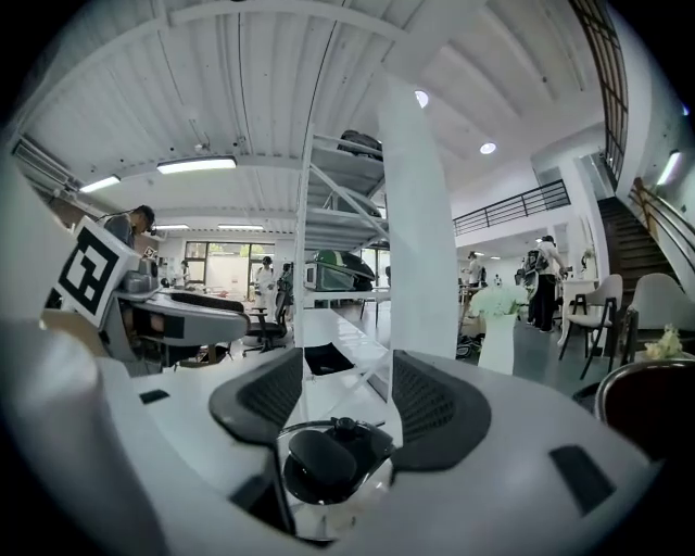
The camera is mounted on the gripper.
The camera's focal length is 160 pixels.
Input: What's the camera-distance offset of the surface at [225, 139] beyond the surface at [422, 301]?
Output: I'd say 0.87 metres.
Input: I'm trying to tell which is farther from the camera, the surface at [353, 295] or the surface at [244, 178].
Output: The surface at [244, 178] is deeper.
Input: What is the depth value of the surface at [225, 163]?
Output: I'd estimate 1.56 metres.
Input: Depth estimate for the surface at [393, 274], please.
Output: That's 0.78 metres.
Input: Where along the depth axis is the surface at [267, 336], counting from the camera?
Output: Depth: 1.98 metres.
